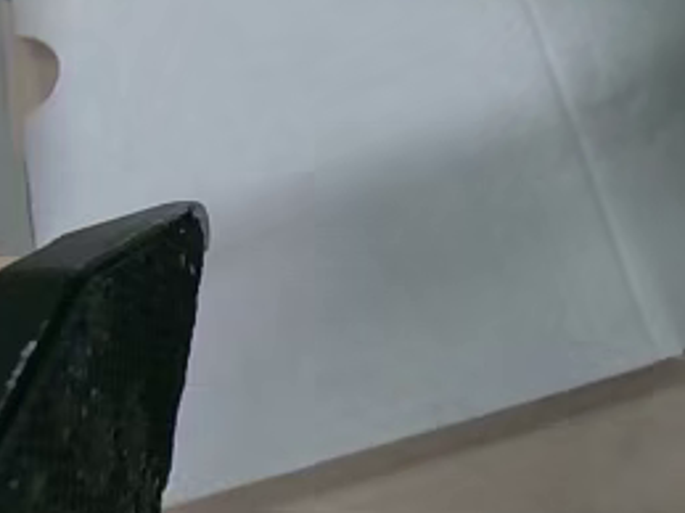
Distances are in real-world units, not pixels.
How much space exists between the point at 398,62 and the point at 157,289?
80 millimetres

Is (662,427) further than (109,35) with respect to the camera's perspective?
No

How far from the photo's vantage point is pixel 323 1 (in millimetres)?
165

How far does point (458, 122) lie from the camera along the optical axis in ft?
0.504

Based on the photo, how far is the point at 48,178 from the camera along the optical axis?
6.41 inches

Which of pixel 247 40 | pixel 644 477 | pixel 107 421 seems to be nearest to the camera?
pixel 107 421

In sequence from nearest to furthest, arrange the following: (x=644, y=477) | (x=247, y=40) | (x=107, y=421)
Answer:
(x=107, y=421) < (x=644, y=477) < (x=247, y=40)

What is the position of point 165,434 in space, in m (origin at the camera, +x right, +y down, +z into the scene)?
(-0.014, 0.014, 0.091)

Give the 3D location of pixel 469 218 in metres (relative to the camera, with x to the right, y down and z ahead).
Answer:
(0.018, -0.006, 0.148)

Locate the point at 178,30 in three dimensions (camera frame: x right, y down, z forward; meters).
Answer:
(-0.026, -0.036, 0.168)

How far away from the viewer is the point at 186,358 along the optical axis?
9.7 cm

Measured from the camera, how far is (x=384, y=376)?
14.5 cm

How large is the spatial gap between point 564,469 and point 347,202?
1.88 inches

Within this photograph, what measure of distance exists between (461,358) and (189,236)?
0.056 metres

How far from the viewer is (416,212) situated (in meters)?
0.150

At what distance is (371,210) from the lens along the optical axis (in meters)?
0.152

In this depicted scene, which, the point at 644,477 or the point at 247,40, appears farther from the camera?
the point at 247,40

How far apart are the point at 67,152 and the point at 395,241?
53 mm

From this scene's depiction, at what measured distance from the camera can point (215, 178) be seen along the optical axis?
15.8cm

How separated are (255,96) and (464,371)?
0.053 m

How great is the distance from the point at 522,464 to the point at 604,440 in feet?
0.037

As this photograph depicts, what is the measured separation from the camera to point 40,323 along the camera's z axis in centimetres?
7.2

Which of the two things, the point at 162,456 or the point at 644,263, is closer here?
the point at 162,456
